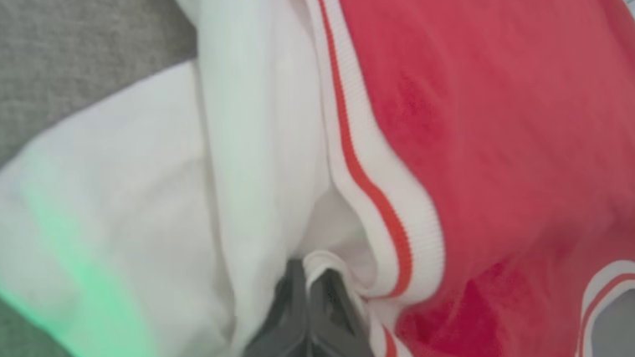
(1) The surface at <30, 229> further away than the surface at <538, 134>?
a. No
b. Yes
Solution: a
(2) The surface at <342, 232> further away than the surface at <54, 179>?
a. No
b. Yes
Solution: b
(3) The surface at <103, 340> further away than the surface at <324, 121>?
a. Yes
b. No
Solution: b
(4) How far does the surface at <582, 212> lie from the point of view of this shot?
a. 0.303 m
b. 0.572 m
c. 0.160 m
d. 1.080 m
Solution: c
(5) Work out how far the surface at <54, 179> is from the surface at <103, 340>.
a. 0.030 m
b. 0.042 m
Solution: a
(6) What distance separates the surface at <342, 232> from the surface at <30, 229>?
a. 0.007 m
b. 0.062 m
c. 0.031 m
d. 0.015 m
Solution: b
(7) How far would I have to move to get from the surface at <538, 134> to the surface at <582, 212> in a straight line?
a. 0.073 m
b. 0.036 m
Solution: b
